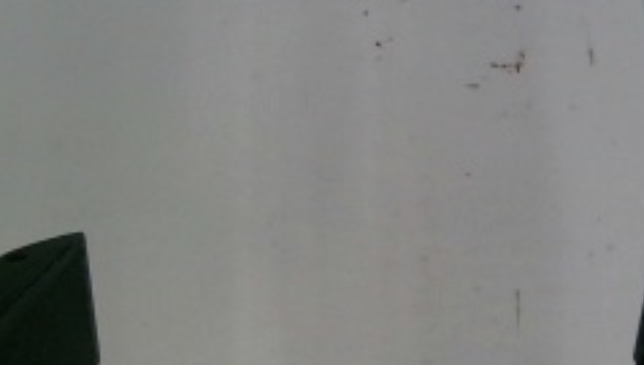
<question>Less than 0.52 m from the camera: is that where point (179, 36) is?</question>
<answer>Yep.</answer>
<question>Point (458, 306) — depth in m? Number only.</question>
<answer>0.231</answer>
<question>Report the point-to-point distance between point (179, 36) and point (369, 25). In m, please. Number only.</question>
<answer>0.075</answer>
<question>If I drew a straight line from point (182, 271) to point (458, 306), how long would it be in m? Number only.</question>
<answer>0.109</answer>
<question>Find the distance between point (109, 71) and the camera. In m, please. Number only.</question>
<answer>0.230</answer>
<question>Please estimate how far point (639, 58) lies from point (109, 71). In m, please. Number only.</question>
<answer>0.214</answer>
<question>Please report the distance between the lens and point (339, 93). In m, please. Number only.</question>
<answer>0.236</answer>
